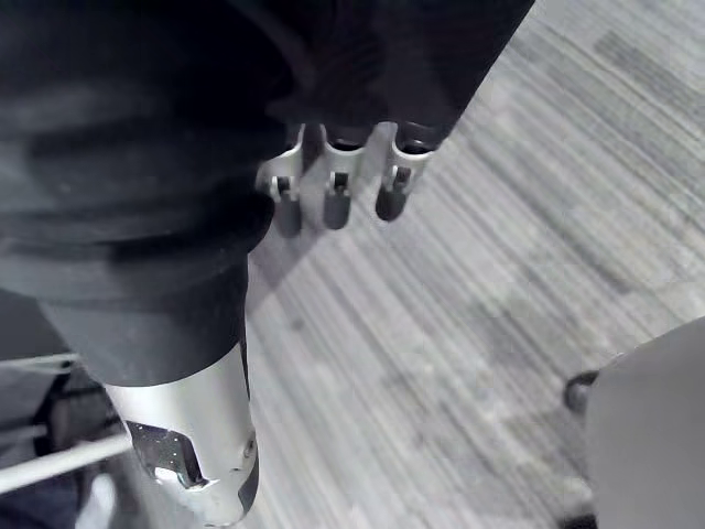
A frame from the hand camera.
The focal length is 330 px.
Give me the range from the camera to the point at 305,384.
30.5 inches
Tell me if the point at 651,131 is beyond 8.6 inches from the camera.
yes
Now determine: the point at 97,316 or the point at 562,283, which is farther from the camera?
the point at 562,283
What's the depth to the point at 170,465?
3.1 inches
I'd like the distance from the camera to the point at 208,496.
3.5 inches
